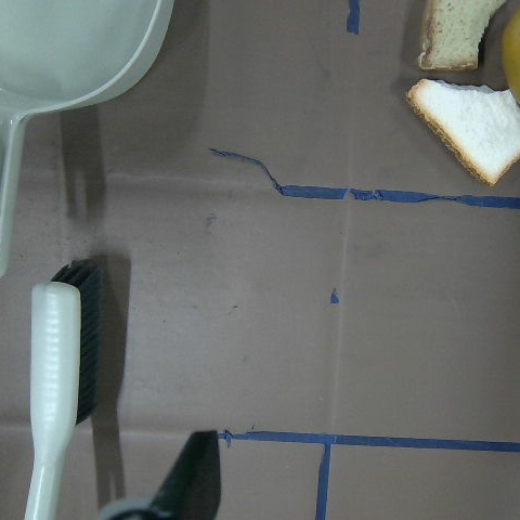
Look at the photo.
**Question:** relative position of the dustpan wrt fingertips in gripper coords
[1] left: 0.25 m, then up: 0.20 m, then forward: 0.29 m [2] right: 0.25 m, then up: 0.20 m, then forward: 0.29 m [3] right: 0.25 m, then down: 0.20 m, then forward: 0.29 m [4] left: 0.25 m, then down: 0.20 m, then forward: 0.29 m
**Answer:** [1]

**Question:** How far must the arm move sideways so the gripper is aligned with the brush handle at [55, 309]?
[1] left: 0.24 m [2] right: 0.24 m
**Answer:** [1]

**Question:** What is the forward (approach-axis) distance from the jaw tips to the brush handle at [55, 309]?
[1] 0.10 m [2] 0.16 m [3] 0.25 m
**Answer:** [3]

